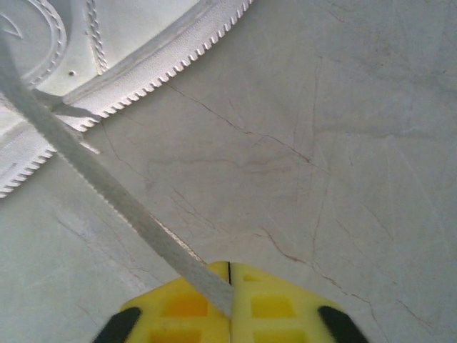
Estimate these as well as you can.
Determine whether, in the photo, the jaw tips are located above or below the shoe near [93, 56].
Below
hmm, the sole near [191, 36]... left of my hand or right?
left
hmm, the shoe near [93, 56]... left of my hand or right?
left
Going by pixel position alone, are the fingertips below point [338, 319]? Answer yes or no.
No
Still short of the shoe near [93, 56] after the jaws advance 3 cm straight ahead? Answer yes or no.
Yes
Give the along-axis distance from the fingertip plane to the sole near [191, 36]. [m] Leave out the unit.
0.081
